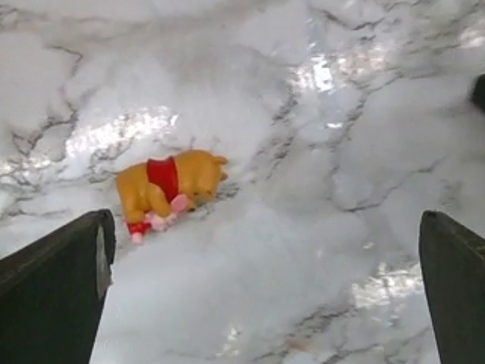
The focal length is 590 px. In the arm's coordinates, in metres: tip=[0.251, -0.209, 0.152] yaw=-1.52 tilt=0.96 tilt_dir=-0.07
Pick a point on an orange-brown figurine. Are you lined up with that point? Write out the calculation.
Orange-brown figurine: pixel (156, 188)
Where the gripper would land if it went straight down: (231, 214)
Error right in the image ≈ -0.033 m
Error up in the image ≈ 0.013 m
Image right, in the arm's axes = (cos(yaw), sin(yaw)) = (cos(-1.52), sin(-1.52)) = (0.051, -0.999)
Image up, in the arm's axes = (-sin(yaw), cos(yaw)) = (0.999, 0.051)
Move = error right × image right + error up × image up = -0.033 × (0.051, -0.999) + 0.013 × (0.999, 0.051) = (0.011, 0.034) m
New position = tip + move = (0.251, -0.209) + (0.011, 0.034) = (0.262, -0.175) m
Length of the move = √(0.011² + 0.034²) = 0.036 m
Lined up (within 0.02 m)? 0.036 ≥ 0.02, so no
